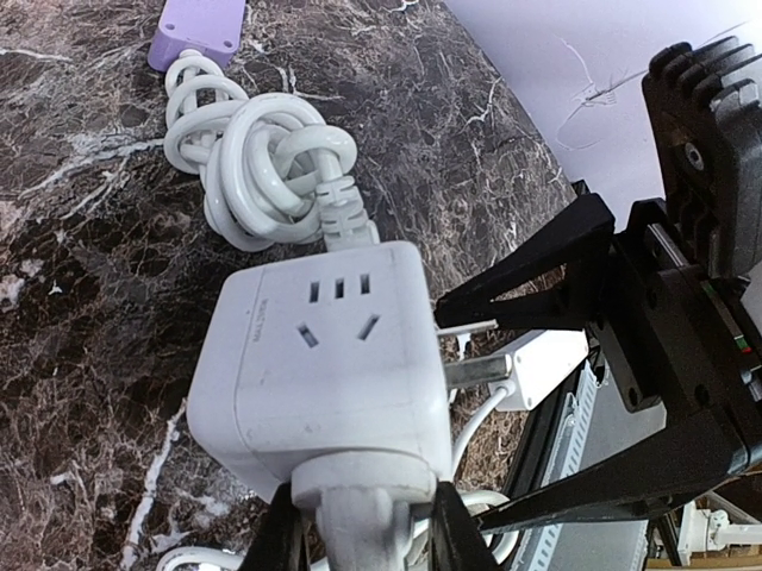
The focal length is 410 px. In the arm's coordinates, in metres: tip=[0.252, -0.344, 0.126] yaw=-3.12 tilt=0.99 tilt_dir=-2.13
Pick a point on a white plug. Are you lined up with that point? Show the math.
White plug: at (318, 389)
Going straight down, the gripper lands at: (380, 503)
Gap right in the picture ≈ -0.025 m
Gap up in the picture ≈ 0.028 m
Picture right, in the arm's axes = (cos(yaw), sin(yaw)) = (cos(-3.12), sin(-3.12)) = (-1.000, -0.022)
Picture up, in the arm's axes = (-sin(yaw), cos(yaw)) = (0.022, -1.000)
Move = gap right · picture right + gap up · picture up = -0.025 · (-1.000, -0.022) + 0.028 · (0.022, -1.000) = (0.026, -0.027) m
New position = tip + move = (0.252, -0.344) + (0.026, -0.027) = (0.278, -0.371) m
Distance to move = √(0.026² + (-0.027)²) = 0.037 m
Lined up (within 0.02 m)? 0.037 ≥ 0.02, so no
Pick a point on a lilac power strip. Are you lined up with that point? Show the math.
Lilac power strip: at (207, 26)
Going straight down, the gripper lands at: (380, 503)
Gap right in the picture ≈ -0.060 m
Gap up in the picture ≈ 0.227 m
Picture right, in the arm's axes = (cos(yaw), sin(yaw)) = (cos(-3.12), sin(-3.12)) = (-1.000, -0.022)
Picture up, in the arm's axes = (-sin(yaw), cos(yaw)) = (0.022, -1.000)
Move = gap right · picture right + gap up · picture up = -0.060 · (-1.000, -0.022) + 0.227 · (0.022, -1.000) = (0.065, -0.226) m
New position = tip + move = (0.252, -0.344) + (0.065, -0.226) = (0.317, -0.570) m
Distance to move = √(0.065² + (-0.226)²) = 0.235 m
Lined up (within 0.02 m)? 0.235 ≥ 0.02, so no
